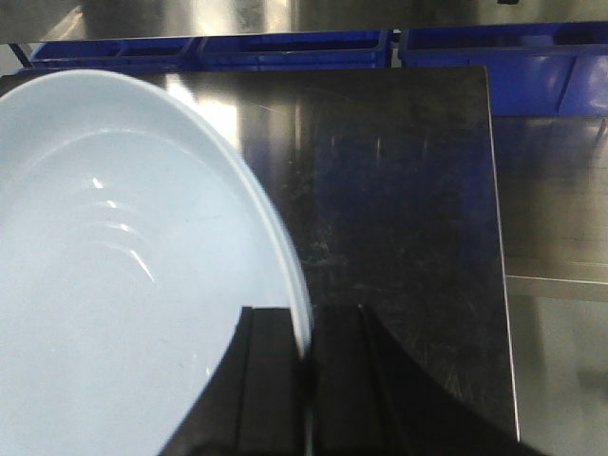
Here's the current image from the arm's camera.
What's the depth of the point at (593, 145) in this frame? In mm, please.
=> Approximately 997 mm
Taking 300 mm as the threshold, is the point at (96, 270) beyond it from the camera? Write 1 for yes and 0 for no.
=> 0
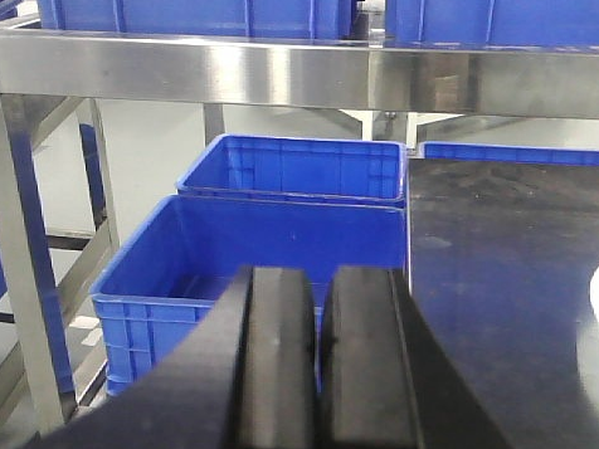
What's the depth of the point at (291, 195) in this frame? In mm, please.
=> Approximately 1128 mm
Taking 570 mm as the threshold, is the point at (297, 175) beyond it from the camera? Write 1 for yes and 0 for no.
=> 1
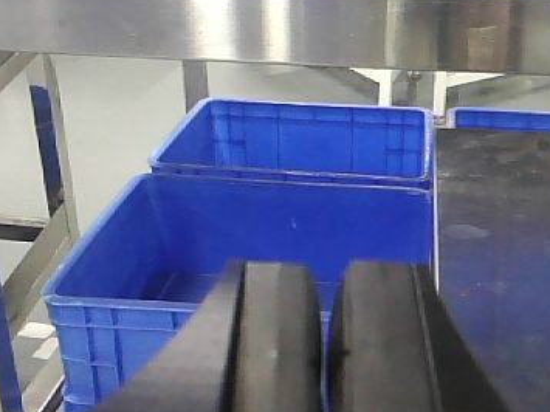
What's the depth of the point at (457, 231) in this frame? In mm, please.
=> Approximately 432 mm
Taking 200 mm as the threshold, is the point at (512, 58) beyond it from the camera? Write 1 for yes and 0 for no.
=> 1
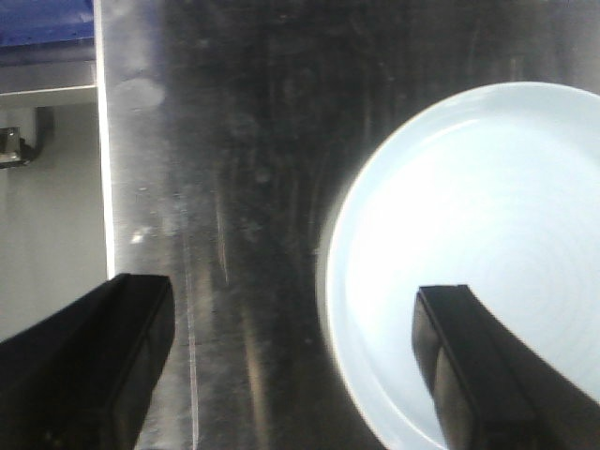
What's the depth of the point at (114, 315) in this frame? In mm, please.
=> Approximately 100 mm
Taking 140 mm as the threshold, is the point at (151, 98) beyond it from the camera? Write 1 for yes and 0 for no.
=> 1
